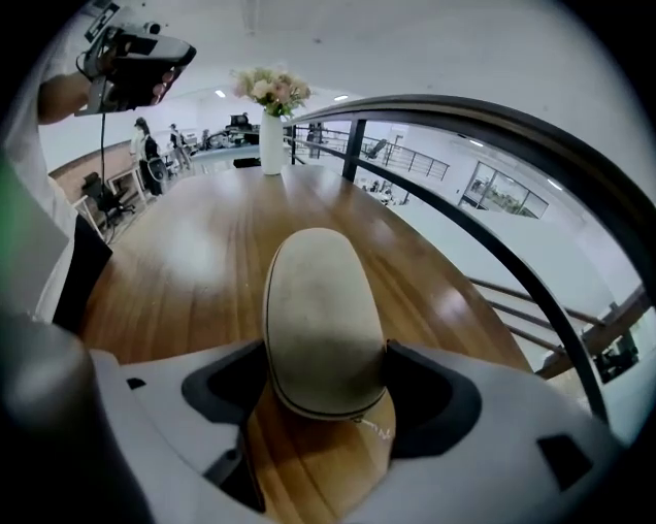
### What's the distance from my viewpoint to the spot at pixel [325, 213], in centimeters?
Approximately 28.4 centimeters.

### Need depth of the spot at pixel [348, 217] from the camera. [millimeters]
Looks like 284 millimeters.

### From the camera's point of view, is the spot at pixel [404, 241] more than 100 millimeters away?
yes

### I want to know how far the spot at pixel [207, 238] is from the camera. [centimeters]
19.6 centimeters.

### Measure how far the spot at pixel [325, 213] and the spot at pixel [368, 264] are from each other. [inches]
The distance is about 5.6 inches.

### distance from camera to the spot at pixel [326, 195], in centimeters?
35.2 centimeters, roughly.

